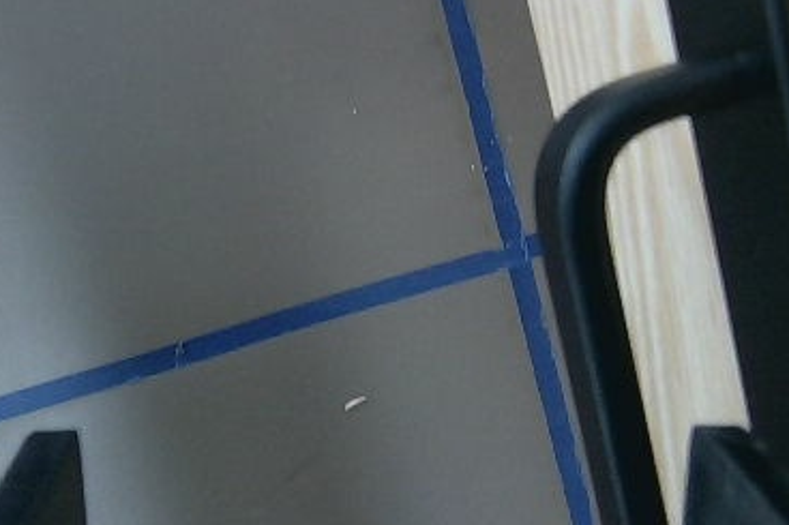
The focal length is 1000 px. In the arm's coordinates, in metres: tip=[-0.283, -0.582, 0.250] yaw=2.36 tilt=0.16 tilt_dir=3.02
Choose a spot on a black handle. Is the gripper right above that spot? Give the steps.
Black handle: at (616, 348)
Where the gripper would land: (278, 250)
Offset right in the picture ≈ 0.030 m
Offset up in the picture ≈ 0.020 m, after correcting for the viewing angle (in raw pixels, the point is below the landing spot)
Picture right, in the arm's axes = (cos(yaw), sin(yaw)) = (cos(2.36), sin(2.36)) = (-0.710, 0.704)
Picture up, in the arm's axes = (-sin(yaw), cos(yaw)) = (-0.704, -0.710)
Move = offset right × picture right + offset up × picture up = 0.030 × (-0.710, 0.704) + 0.020 × (-0.704, -0.710) = (-0.035, 0.007) m
New position = tip + move = (-0.283, -0.582) + (-0.035, 0.007) = (-0.318, -0.575) m
Distance to move = √((-0.035)² + 0.007²) = 0.036 m
Lined up (within 0.02 m)? 0.036 ≥ 0.02, so no
